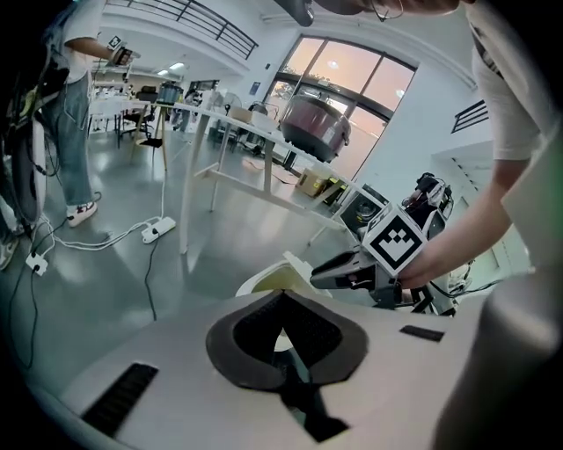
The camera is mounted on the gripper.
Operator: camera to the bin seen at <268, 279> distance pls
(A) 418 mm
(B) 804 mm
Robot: (A) 418 mm
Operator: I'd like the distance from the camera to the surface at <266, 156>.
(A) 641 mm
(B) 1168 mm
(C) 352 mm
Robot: (A) 641 mm
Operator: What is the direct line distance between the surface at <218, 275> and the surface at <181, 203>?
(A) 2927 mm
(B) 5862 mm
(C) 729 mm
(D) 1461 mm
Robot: (C) 729 mm
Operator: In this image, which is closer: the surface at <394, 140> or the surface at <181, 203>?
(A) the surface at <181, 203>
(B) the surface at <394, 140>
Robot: (A) the surface at <181, 203>
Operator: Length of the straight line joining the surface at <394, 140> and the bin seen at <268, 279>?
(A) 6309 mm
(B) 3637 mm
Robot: (B) 3637 mm
